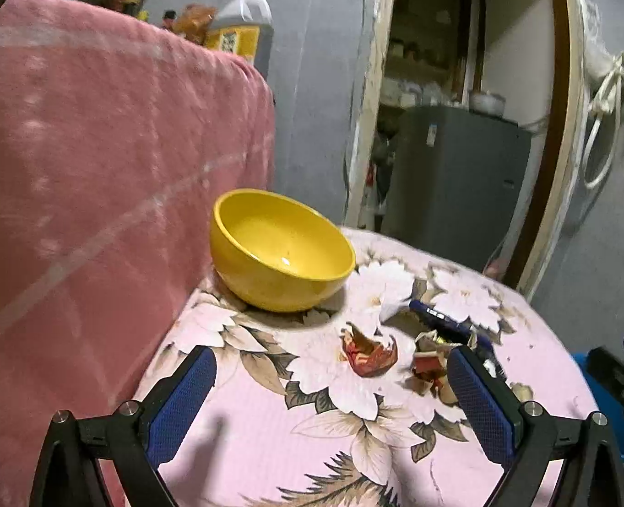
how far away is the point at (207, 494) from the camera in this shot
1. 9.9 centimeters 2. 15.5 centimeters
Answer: 1
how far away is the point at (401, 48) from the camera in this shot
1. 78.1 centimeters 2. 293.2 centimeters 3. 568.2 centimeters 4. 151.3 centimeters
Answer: 4
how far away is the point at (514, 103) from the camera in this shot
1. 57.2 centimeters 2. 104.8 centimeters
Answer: 2
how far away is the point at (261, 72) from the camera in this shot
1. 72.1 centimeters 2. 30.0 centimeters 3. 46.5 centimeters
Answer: 3
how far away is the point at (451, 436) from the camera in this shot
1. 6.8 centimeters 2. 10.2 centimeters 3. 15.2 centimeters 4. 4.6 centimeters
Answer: 3
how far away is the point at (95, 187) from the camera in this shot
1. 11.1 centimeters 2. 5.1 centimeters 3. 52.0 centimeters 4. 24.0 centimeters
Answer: 1
